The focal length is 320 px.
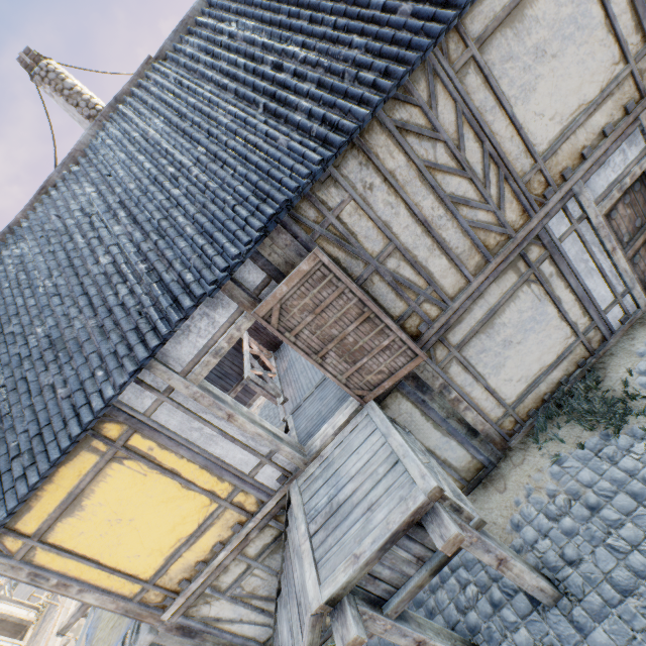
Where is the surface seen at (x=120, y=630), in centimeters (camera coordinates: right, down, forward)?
(-362, 549, 577)

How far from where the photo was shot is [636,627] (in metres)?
3.71

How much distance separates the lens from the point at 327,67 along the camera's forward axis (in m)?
3.77

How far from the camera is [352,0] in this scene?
3.97 metres

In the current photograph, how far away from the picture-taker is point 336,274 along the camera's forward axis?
3930 mm

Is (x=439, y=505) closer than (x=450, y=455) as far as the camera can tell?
Yes

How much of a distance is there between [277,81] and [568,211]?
460 centimetres

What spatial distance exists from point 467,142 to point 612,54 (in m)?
2.42

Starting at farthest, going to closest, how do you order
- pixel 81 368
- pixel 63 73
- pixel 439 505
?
pixel 63 73 → pixel 81 368 → pixel 439 505

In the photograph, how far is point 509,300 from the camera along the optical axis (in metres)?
5.13

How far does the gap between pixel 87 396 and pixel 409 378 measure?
425 centimetres

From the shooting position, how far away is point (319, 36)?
4.03 metres

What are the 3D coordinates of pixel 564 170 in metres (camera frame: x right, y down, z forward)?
(3.54, -2.24, 4.73)

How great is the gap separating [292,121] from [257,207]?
3.87ft

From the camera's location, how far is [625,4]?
4.28 metres

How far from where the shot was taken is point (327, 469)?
4609 mm

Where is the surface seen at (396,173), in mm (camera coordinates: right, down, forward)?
(948, -1941, 4184)

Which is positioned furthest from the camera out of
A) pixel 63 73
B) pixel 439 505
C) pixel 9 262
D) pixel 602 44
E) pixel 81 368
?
pixel 63 73

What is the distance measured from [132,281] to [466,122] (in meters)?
4.70

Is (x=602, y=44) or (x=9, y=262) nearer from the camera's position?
(x=602, y=44)

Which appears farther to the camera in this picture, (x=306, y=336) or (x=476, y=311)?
(x=476, y=311)

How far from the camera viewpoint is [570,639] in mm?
4008

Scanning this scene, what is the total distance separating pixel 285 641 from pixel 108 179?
24.4ft
